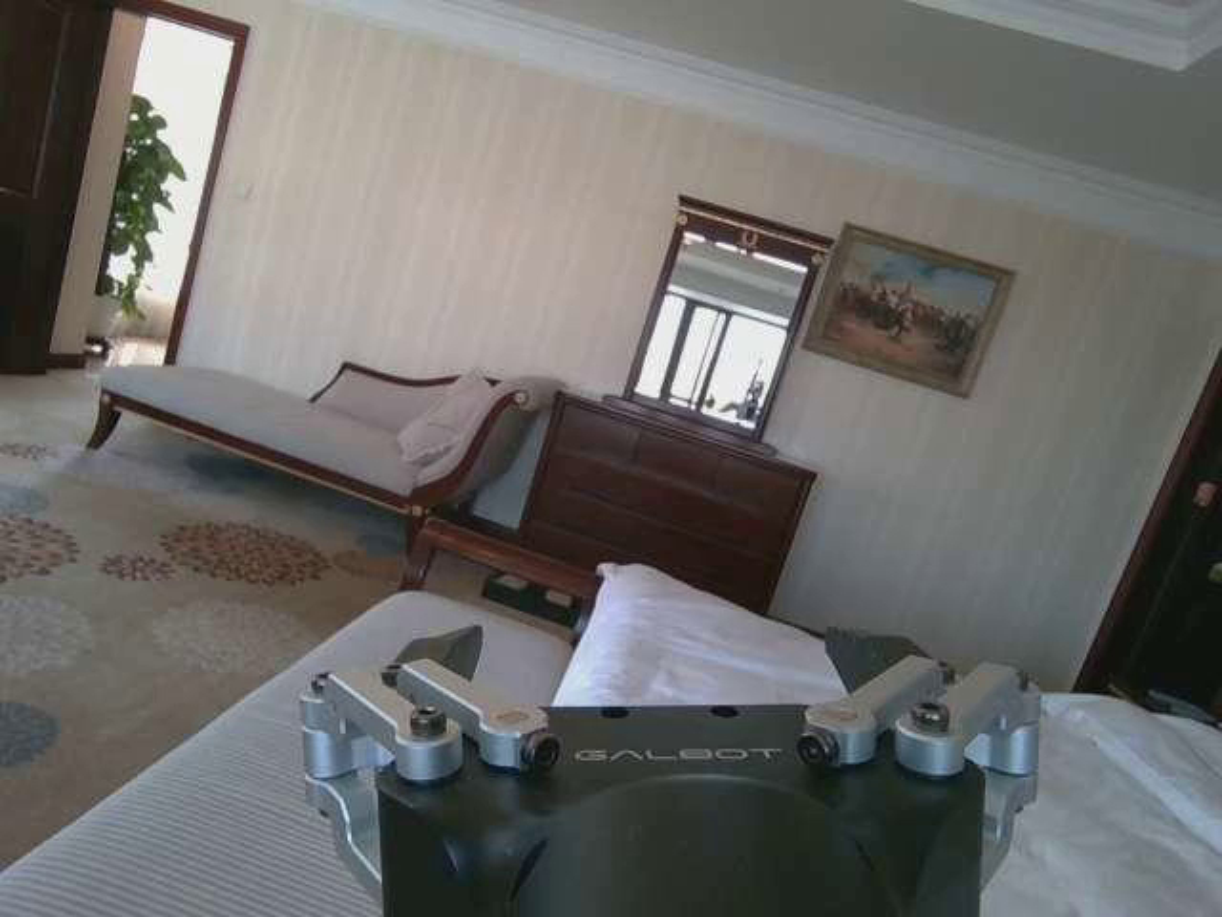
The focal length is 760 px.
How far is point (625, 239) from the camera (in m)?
3.630
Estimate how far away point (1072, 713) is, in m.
1.766
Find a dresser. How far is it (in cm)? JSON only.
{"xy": [634, 488], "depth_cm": 327.2}
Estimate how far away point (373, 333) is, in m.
3.835
